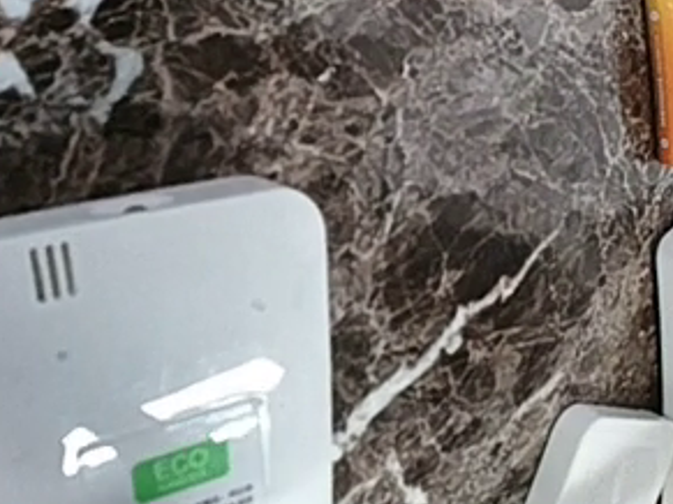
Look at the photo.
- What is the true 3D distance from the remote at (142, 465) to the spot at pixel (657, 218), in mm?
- Around 151 millimeters.
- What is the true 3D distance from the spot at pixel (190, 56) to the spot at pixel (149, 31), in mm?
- Around 8 millimeters.
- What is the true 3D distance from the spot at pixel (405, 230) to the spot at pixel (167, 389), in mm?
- Around 60 millimeters.
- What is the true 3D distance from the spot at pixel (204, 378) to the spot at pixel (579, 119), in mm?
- Around 108 millimeters.
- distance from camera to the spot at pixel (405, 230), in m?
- Roughly 0.147 meters.
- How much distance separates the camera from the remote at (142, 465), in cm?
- The camera is 10.4 centimeters from the remote at (142, 465).
